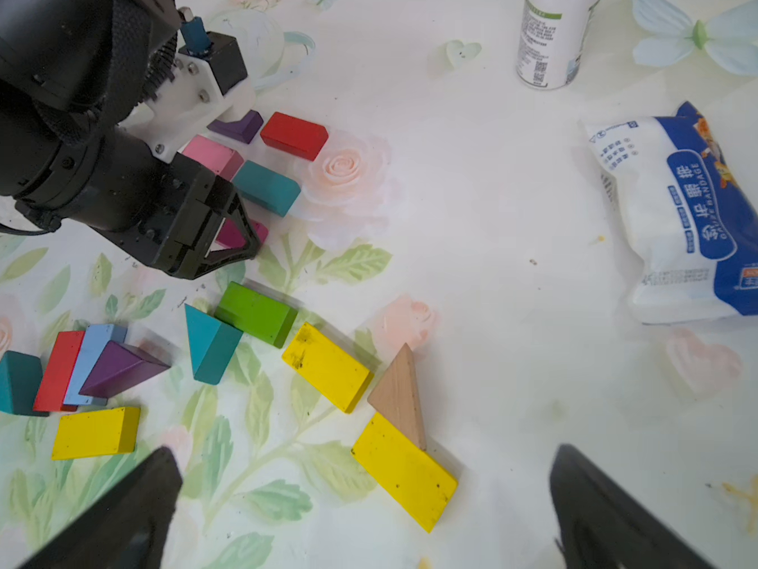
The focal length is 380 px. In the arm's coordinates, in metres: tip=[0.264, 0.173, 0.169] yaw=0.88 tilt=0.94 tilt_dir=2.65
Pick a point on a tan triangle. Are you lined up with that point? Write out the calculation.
Tan triangle: at (396, 401)
Spot straight below the gripper: (426, 451)
Offset right in the picture ≈ -0.015 m
Offset up in the picture ≈ 0.024 m
Picture right, in the arm's axes = (cos(yaw), sin(yaw)) = (cos(0.88), sin(0.88)) = (0.637, 0.771)
Picture up, in the arm's axes = (-sin(yaw), cos(yaw)) = (-0.771, 0.637)
Move = offset right * picture right + offset up * picture up = -0.015 * (0.637, 0.771) + 0.024 * (-0.771, 0.637) = (-0.028, 0.004) m
New position = tip + move = (0.264, 0.173) + (-0.028, 0.004) = (0.236, 0.177) m
Length of the move = sqrt((-0.028)^2 + 0.004^2) = 0.028 m
Lined up (within 0.02 m)? 0.028 >= 0.02, so no
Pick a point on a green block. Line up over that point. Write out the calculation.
Green block: at (258, 314)
Spot straight below the gripper: (426, 451)
Offset right in the picture ≈ -0.121 m
Offset up in the picture ≈ 0.083 m
Picture right, in the arm's axes = (cos(yaw), sin(yaw)) = (cos(0.88), sin(0.88)) = (0.637, 0.771)
Picture up, in the arm's axes = (-sin(yaw), cos(yaw)) = (-0.771, 0.637)
Move = offset right * picture right + offset up * picture up = -0.121 * (0.637, 0.771) + 0.083 * (-0.771, 0.637) = (-0.141, -0.040) m
New position = tip + move = (0.264, 0.173) + (-0.141, -0.040) = (0.123, 0.133) m
Length of the move = sqrt((-0.141)^2 + (-0.040)^2) = 0.147 m
Lined up before moving (within 0.02 m)? 0.147 >= 0.02, so no
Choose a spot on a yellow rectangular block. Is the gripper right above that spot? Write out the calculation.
Yellow rectangular block: at (93, 434)
Spot straight below the gripper: (426, 451)
Offset right in the picture ≈ -0.244 m
Offset up in the picture ≈ 0.006 m
Picture right, in the arm's axes = (cos(yaw), sin(yaw)) = (cos(0.88), sin(0.88)) = (0.637, 0.771)
Picture up, in the arm's axes = (-sin(yaw), cos(yaw)) = (-0.771, 0.637)
Move = offset right * picture right + offset up * picture up = -0.244 * (0.637, 0.771) + 0.006 * (-0.771, 0.637) = (-0.160, -0.184) m
New position = tip + move = (0.264, 0.173) + (-0.160, -0.184) = (0.104, -0.011) m
Length of the move = sqrt((-0.160)^2 + (-0.184)^2) = 0.244 m
Lined up (within 0.02 m)? 0.244 >= 0.02, so no
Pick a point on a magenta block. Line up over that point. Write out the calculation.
Magenta block: at (127, 366)
Spot straight below the gripper: (426, 451)
Offset right in the picture ≈ -0.217 m
Offset up in the picture ≈ 0.049 m
Picture right, in the arm's axes = (cos(yaw), sin(yaw)) = (cos(0.88), sin(0.88)) = (0.637, 0.771)
Picture up, in the arm's axes = (-sin(yaw), cos(yaw)) = (-0.771, 0.637)
Move = offset right * picture right + offset up * picture up = -0.217 * (0.637, 0.771) + 0.049 * (-0.771, 0.637) = (-0.176, -0.136) m
New position = tip + move = (0.264, 0.173) + (-0.176, -0.136) = (0.088, 0.037) m
Length of the move = sqrt((-0.176)^2 + (-0.136)^2) = 0.222 m
Lined up before moving (within 0.02 m)? 0.222 >= 0.02, so no
